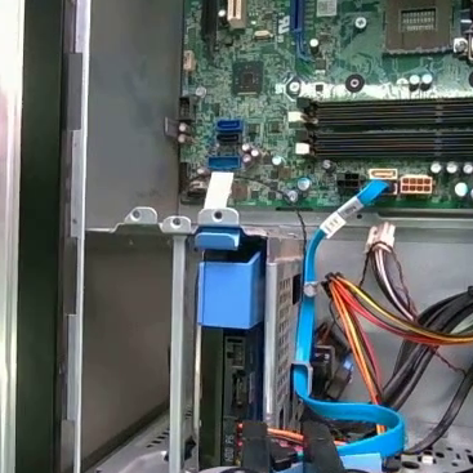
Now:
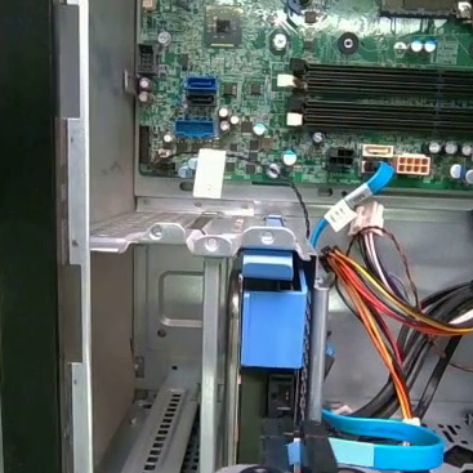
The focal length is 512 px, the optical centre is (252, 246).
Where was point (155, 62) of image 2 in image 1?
[192, 111]
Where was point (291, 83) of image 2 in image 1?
[300, 118]
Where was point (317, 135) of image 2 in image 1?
[326, 163]
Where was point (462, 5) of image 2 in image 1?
[458, 41]
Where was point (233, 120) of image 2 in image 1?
[254, 153]
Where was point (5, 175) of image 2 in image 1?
[29, 171]
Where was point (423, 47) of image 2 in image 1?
[421, 79]
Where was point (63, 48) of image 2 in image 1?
[71, 82]
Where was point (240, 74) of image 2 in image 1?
[262, 115]
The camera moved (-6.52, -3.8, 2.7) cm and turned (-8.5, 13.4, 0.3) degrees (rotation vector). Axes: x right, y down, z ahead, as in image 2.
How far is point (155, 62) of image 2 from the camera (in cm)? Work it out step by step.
In image 1: (192, 111)
Lens distortion: small
With the camera's turn undone = (192, 111) rotated by (8.5, -13.4, -0.3) degrees = (57, 15)
Parallax in x = 57 - 155 = -98 px
Pixels from centre = 57 - 252 = -195 px
Depth = (focal length · move right - pixels from centre · move ahead) / parallax = (512 · (-6.52) - (-195) · 2.7) / (-98) = (-3338.24 - (-526.5)) / (-98) = -2811.74 / (-98) = 28.7 cm
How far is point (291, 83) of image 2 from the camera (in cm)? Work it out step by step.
In image 1: (300, 118)
Lens distortion: small
With the camera's turn undone = (300, 118) rotated by (8.5, -13.4, -0.3) degrees = (178, 32)
Parallax in x = 178 - 291 = -113 px
Pixels from centre = 178 - 252 = -74 px
Depth = (focal length · move right - pixels from centre · move ahead) / parallax = (512 · (-6.52) - (-74) · 2.7) / (-113) = (-3338.24 - (-199.8)) / (-113) = -3138.44 / (-113) = 27.8 cm
